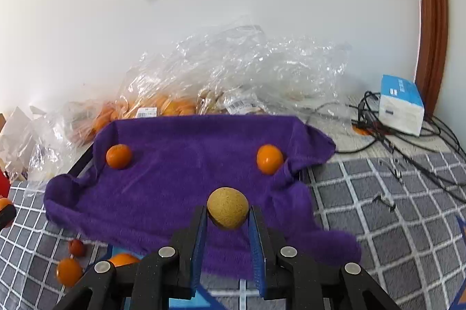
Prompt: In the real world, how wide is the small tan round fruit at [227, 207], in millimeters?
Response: 24 mm

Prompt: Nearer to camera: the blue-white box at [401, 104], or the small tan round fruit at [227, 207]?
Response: the small tan round fruit

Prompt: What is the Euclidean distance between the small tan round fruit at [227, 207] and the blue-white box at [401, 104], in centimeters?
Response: 34.2 cm

